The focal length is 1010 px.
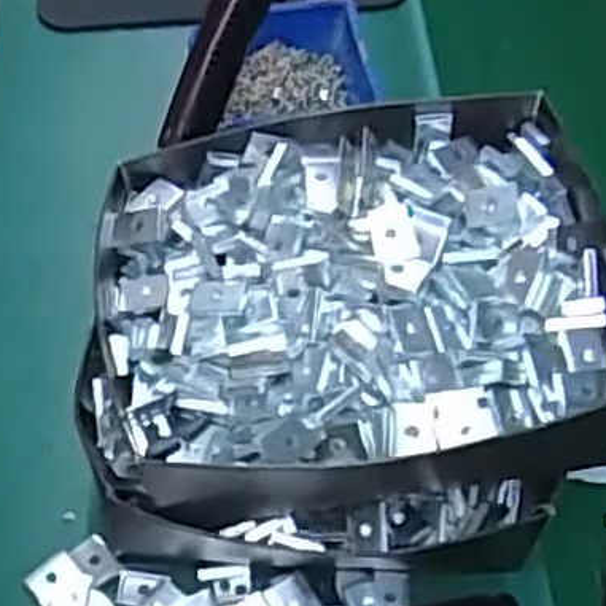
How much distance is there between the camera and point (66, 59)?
82.4cm

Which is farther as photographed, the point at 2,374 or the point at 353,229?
the point at 2,374

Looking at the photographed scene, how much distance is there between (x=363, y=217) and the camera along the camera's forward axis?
52.2 cm

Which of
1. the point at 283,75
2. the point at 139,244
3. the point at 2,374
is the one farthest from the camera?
the point at 283,75

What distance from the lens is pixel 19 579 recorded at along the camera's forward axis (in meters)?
0.56

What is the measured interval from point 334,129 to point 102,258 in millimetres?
144

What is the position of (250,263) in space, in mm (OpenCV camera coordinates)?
(-27, -20, 510)

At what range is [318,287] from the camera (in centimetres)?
50.8

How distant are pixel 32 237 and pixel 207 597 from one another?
292 millimetres

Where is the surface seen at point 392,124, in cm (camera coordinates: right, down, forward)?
(4.8, -9.7, 55.5)

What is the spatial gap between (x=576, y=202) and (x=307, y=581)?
249mm

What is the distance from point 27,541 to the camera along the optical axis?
57.1 cm

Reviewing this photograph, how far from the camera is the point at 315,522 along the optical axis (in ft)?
1.72

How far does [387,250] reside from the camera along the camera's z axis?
0.51 meters

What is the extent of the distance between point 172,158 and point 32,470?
0.682ft

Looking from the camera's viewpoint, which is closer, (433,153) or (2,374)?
(433,153)

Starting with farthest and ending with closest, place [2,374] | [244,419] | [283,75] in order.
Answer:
[283,75] → [2,374] → [244,419]

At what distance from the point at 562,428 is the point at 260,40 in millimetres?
433

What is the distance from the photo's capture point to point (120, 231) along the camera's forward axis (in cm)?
53.8

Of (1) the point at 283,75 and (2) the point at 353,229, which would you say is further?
(1) the point at 283,75

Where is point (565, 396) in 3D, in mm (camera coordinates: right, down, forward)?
(121, 43, 471)

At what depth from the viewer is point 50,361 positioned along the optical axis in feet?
2.13

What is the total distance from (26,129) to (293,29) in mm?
228
